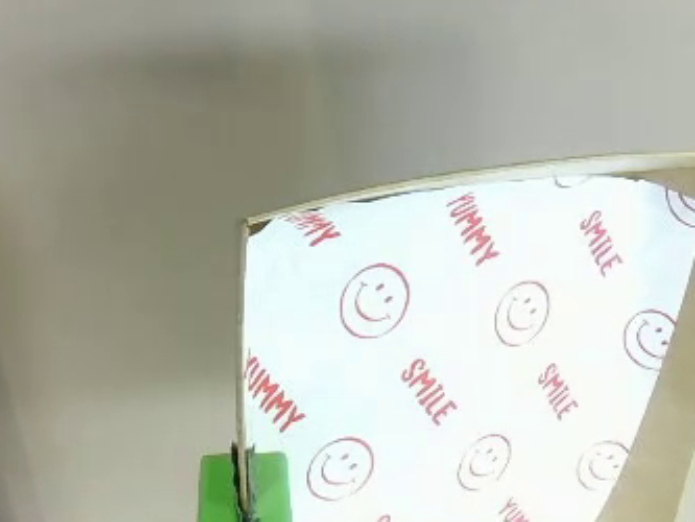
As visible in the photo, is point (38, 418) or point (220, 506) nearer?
point (220, 506)

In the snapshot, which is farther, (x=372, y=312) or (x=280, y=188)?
(x=280, y=188)

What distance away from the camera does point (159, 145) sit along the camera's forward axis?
12.62 inches

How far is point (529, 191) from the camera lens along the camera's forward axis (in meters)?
0.17

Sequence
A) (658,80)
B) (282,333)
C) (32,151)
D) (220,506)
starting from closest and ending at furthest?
(220,506) < (282,333) < (32,151) < (658,80)

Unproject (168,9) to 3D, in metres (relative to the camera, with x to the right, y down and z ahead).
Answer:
(-0.076, -0.109, 0.307)

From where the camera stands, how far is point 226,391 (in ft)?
1.17

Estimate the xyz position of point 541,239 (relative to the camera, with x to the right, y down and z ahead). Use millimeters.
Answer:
(45, -5, 171)

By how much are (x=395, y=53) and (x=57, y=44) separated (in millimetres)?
151

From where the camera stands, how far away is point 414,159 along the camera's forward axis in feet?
1.16

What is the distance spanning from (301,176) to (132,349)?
112 millimetres

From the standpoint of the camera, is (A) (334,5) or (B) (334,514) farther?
(A) (334,5)

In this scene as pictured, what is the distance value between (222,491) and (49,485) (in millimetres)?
257

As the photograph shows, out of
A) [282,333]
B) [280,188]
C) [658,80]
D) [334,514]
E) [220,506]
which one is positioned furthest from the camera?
[658,80]

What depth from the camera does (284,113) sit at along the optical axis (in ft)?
1.09

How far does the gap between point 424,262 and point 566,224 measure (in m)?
0.04

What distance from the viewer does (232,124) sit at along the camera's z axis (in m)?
0.33

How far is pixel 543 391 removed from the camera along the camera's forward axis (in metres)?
0.18

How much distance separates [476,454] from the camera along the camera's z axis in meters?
0.18

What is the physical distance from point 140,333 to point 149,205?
60mm

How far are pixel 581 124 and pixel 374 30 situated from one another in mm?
119

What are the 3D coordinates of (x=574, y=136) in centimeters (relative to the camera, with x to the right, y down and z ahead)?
(11.7, -6.3, 37.3)

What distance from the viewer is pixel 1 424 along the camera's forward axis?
0.33 metres
